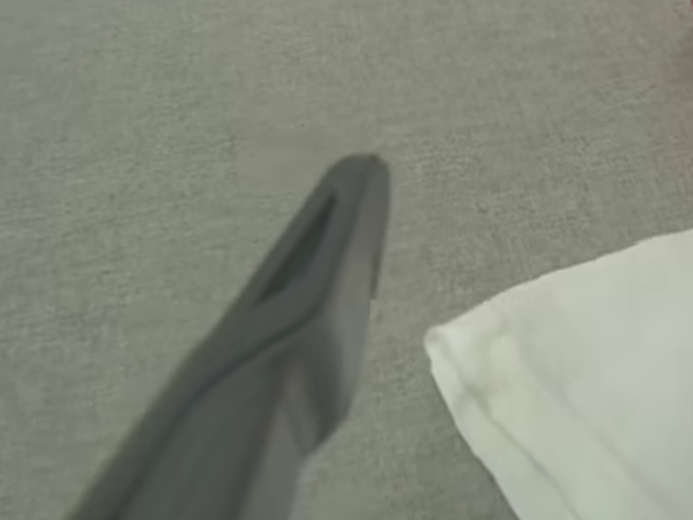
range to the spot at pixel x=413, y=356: 9 in
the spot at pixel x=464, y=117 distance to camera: 11 in
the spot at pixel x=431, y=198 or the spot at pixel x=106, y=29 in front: the spot at pixel x=431, y=198
